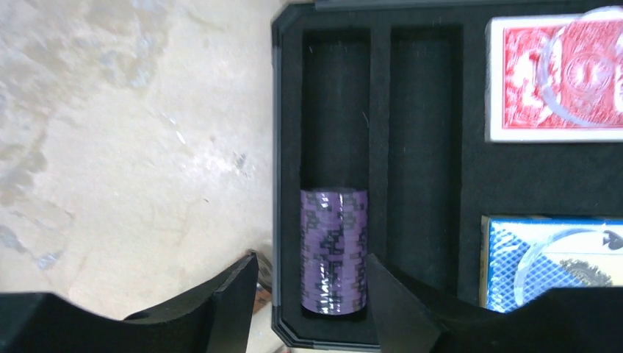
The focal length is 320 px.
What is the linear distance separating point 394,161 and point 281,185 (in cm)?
7.3

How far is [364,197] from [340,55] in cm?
9.5

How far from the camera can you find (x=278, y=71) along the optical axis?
189 mm

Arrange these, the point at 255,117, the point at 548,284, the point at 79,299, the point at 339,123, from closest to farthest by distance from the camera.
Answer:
the point at 548,284 → the point at 339,123 → the point at 255,117 → the point at 79,299

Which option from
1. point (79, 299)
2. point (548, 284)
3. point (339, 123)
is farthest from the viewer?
point (79, 299)

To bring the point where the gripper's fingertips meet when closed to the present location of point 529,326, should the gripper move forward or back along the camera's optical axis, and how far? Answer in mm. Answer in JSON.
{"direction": "back", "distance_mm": 104}

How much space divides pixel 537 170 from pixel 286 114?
145mm

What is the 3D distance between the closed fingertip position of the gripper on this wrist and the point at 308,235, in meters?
0.04

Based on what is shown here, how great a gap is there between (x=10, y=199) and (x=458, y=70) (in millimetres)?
364

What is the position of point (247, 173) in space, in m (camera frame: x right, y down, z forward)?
(-0.054, -0.005, 0.248)

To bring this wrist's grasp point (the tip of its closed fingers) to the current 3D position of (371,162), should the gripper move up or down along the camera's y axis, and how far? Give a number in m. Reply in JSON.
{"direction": "up", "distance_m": 0.047}

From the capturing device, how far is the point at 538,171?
0.572 ft

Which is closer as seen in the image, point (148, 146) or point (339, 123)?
point (339, 123)

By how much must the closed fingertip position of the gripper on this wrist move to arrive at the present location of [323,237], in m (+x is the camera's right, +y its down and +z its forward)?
(0.006, -0.005, 0.030)

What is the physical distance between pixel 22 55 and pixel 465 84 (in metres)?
0.34

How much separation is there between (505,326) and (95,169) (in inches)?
11.92

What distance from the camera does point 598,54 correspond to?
0.16 meters

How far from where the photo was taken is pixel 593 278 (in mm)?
162

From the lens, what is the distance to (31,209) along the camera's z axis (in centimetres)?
26.8

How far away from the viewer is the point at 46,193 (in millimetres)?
266

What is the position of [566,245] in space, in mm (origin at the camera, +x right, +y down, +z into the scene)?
(128, 34, 163)

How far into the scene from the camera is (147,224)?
258 millimetres

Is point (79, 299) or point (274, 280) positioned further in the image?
point (79, 299)

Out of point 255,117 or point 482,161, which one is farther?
point 255,117

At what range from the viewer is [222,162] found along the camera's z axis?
0.817 ft

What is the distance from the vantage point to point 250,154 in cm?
24.7

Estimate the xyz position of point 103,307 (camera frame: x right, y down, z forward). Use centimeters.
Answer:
(-18.0, 10.7, 26.5)
